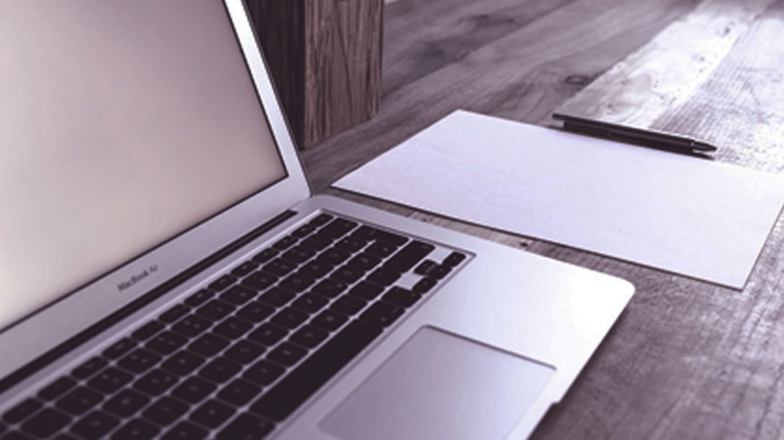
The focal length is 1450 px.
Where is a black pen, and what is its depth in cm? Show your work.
Position in the image: (633, 133)
Edges: (554, 118), (715, 148)
Apparent size = sqrt((715 - 554)^2 + (148 - 118)^2) = 164 px
True size ≈ 12.5 cm
Depth = focal length * true size / apparent size = 1450 * 12.5 / 164 = 110.5 cm
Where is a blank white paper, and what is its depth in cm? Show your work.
Position in the image: (583, 195)
Edges: (337, 181), (770, 228)
Apparent size = sqrt((770 - 337)^2 + (228 - 181)^2) = 436 px
True size ≈ 30.1 cm
Depth = focal length * true size / apparent size = 1450 * 30.1 / 436 = 100.1 cm
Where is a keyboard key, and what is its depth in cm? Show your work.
Position in the image: (315, 371)
Edges: (260, 414), (372, 325)
Apparent size = sqrt((372 - 260)^2 + (414 - 325)^2) = 143 px
True size ≈ 7.6 cm
Depth = focal length * true size / apparent size = 1450 * 7.6 / 143 = 77.1 cm
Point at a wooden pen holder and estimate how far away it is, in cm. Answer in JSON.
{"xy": [318, 28], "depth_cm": 102.5}
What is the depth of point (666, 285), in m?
0.89
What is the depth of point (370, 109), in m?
1.11
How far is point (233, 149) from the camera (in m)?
0.89
